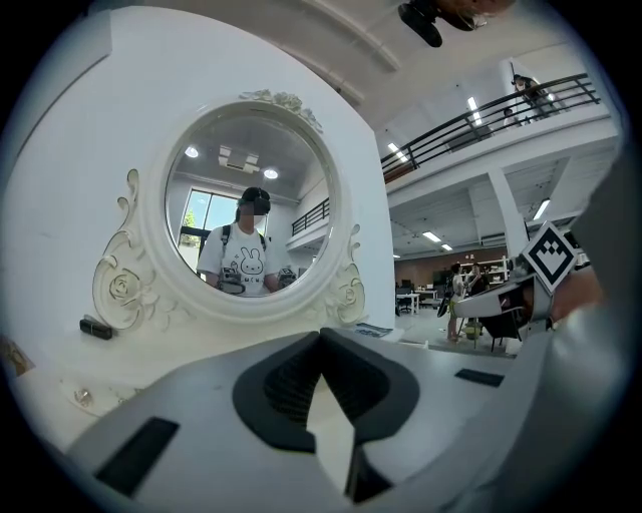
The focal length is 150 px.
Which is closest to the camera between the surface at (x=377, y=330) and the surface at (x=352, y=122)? The surface at (x=377, y=330)
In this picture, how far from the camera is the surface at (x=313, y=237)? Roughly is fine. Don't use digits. Forty-three centimetres
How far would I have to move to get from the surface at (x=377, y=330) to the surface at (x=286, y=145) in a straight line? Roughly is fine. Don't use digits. Sixty-three centimetres
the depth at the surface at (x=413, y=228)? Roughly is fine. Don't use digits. Four hundred eight centimetres
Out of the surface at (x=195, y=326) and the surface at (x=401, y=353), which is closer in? The surface at (x=401, y=353)
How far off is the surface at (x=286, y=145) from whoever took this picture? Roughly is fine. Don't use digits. Forty-three centimetres
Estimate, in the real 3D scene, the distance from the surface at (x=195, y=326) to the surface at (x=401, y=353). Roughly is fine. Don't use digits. Thirty-two centimetres
